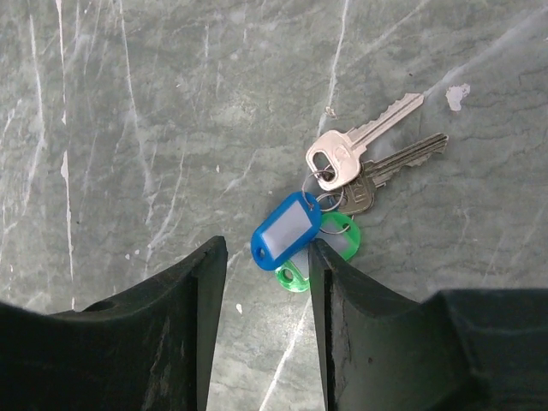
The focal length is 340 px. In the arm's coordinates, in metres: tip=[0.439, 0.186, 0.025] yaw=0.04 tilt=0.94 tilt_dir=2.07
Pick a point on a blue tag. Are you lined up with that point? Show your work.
Blue tag: pixel (288, 230)
Where the gripper would land if it went straight down: (277, 239)
Gap right in the picture ≈ 0.005 m
Gap up in the picture ≈ 0.005 m
Picture right, in the arm's axes = (cos(yaw), sin(yaw)) = (cos(0.04), sin(0.04)) = (0.999, 0.040)
Picture up, in the arm's axes = (-sin(yaw), cos(yaw)) = (-0.040, 0.999)
Move = gap right × picture right + gap up × picture up = 0.005 × (0.999, 0.040) + 0.005 × (-0.040, 0.999) = (0.005, 0.005) m
Goal = tip + move = (0.439, 0.186) + (0.005, 0.005) = (0.444, 0.191) m
Length of the move = √(0.005² + 0.005²) = 0.007 m
Lined up (within 0.02 m)? 0.007 < 0.02, so yes
